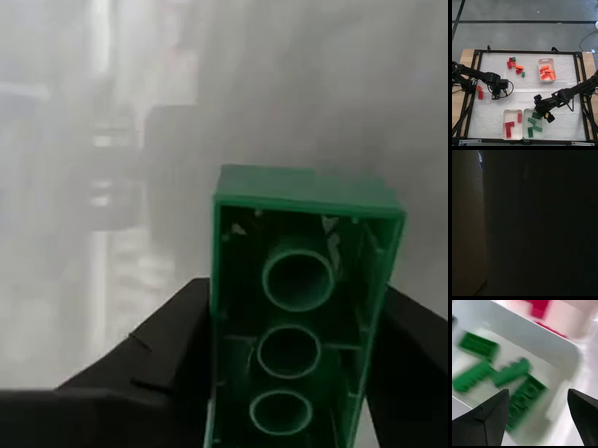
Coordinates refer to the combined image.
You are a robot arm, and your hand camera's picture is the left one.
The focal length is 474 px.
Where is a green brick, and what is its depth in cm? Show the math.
Position in the image: (307, 247)
Edge pixels: (211, 314), (377, 327)
Size in the image = sqrt((377 - 211)^2 + (327 - 314)^2) = 167 px
Actual size: about 2.9 cm
Distance from the camera = focal length * actual size / size in the image = 474 * 2.9 / 167 = 8.2 cm
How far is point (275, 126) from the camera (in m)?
0.109
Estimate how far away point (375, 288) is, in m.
0.080
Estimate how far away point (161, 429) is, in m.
0.061
